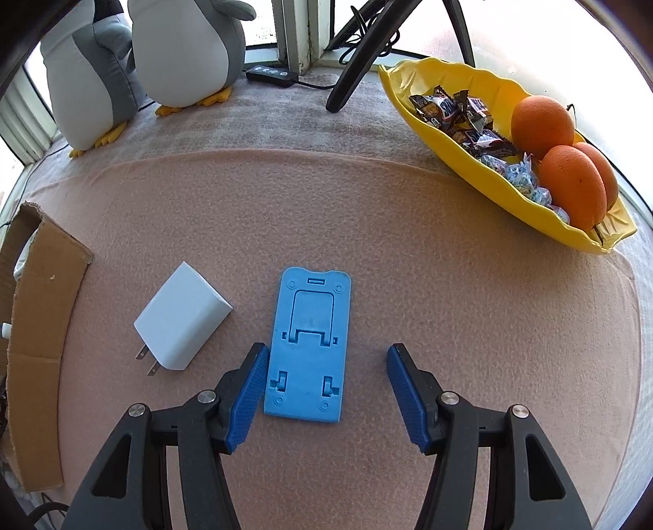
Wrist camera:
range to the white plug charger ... 10.6 cm
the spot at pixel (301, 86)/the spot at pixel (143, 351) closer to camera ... the spot at pixel (143, 351)
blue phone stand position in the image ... (312, 342)
